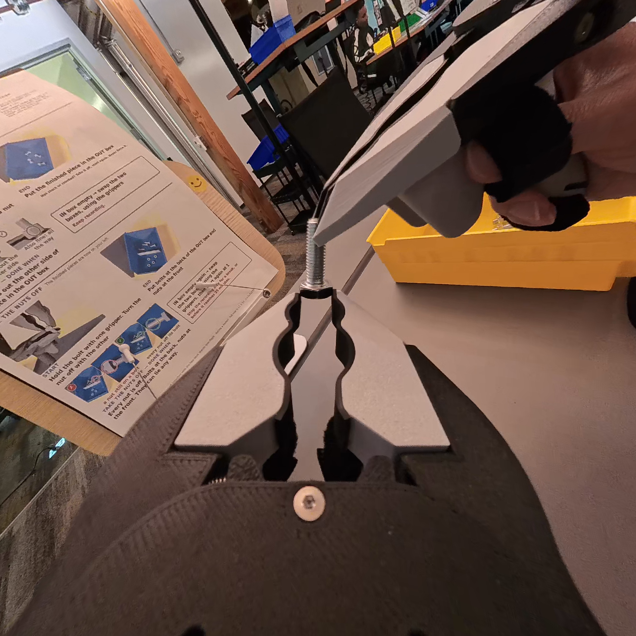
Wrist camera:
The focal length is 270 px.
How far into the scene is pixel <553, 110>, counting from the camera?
93 millimetres.
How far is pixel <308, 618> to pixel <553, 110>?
152 millimetres.
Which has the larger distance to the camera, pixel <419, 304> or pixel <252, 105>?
Pixel <252, 105>.
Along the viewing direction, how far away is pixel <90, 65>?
2825 millimetres.
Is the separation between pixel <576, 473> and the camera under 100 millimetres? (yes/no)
No.
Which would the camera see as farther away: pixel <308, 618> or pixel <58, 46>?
Pixel <58, 46>.
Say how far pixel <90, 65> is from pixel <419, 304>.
4407 millimetres.
